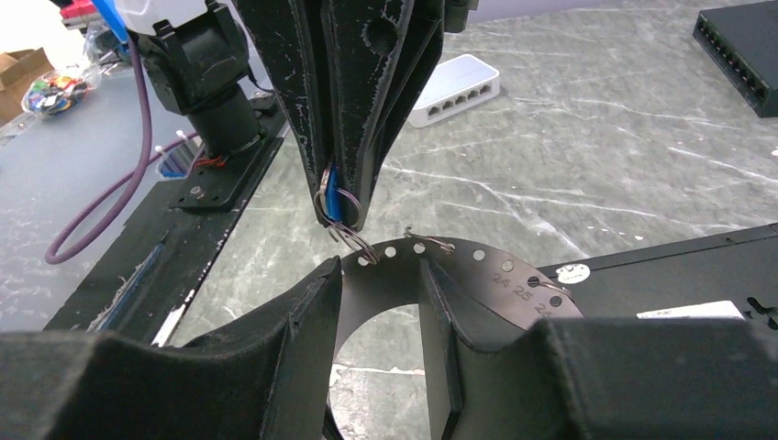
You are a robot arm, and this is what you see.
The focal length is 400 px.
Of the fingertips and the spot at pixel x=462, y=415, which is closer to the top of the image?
The fingertips

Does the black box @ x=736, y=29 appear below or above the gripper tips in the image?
Above

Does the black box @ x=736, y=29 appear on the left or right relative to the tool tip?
Right

